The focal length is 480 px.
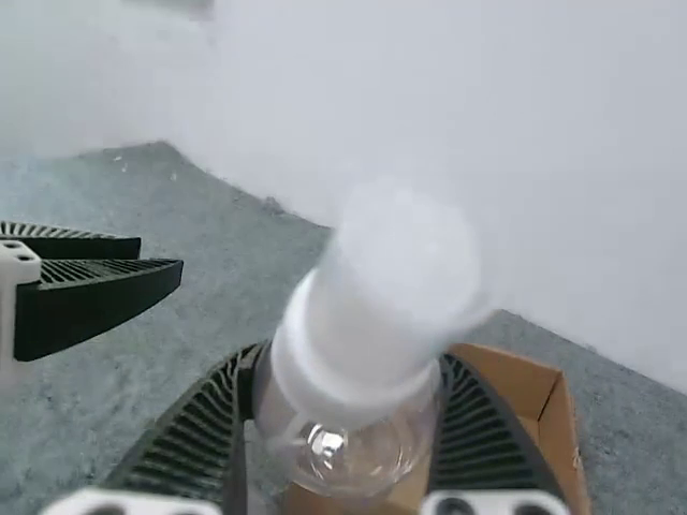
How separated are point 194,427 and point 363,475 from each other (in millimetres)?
43

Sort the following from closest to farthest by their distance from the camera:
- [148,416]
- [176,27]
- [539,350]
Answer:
[148,416] → [539,350] → [176,27]

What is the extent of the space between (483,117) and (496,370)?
31.1cm

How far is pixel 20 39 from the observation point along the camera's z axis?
89.2 cm

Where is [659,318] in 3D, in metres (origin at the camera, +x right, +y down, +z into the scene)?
(0.343, 0.067, 0.543)

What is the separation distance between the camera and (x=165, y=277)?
184 millimetres

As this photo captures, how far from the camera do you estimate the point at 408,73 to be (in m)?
0.591

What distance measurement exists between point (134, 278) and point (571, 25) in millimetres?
492

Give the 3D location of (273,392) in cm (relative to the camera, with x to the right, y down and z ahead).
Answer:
(-1.9, 3.2, 11.5)

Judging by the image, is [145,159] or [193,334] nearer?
[193,334]

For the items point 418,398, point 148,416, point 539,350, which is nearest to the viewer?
point 418,398

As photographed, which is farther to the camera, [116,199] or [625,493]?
[116,199]

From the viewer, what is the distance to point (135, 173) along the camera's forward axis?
0.703 m

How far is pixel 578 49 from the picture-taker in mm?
488

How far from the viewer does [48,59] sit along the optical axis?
87.4cm

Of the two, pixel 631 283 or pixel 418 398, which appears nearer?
pixel 418 398

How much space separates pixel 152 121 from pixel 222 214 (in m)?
0.296

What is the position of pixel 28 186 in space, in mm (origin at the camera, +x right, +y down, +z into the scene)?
(-421, -94, 630)

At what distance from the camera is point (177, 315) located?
41.5cm

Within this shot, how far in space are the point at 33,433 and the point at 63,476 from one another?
0.040 metres

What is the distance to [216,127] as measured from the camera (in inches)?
29.88

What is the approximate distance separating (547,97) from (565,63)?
0.118 feet

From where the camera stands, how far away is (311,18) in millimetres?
610
